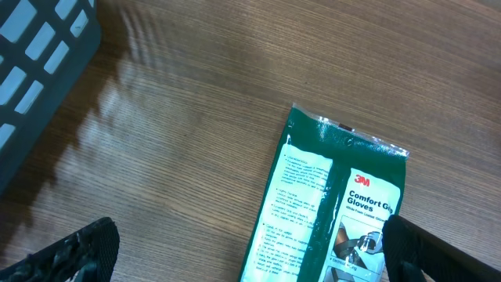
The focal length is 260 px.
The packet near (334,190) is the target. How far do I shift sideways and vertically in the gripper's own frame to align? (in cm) right: 7.9 cm, down: 7.6 cm
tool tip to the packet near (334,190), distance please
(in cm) 16.7 cm
